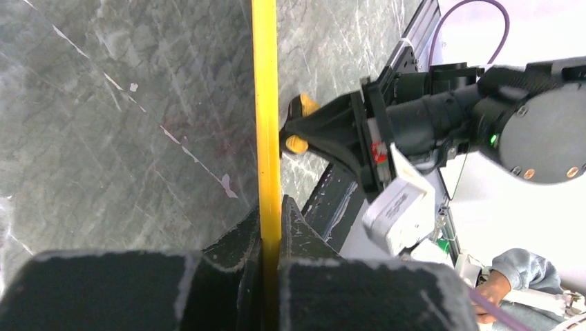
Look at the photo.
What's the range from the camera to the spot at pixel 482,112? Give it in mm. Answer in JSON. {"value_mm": 204}
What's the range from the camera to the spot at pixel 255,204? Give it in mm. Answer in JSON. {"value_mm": 356}
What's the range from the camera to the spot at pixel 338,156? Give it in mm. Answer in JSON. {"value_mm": 278}
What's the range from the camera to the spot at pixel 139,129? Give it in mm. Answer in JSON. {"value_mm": 252}
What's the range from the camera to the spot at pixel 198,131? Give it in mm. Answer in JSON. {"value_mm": 292}
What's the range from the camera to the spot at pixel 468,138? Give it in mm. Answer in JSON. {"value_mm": 237}
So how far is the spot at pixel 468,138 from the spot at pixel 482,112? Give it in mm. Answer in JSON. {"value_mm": 37}
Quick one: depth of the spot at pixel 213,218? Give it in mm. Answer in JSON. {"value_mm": 317}
